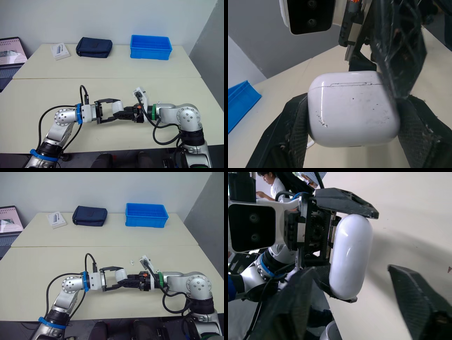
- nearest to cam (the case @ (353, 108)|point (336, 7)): case @ (353, 108)
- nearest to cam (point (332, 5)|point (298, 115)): point (298, 115)
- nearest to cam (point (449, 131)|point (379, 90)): point (449, 131)
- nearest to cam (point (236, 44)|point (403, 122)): point (403, 122)
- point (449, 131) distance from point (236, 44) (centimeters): 103.9
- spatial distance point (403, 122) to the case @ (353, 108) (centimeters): 2.7
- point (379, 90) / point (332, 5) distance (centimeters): 8.5
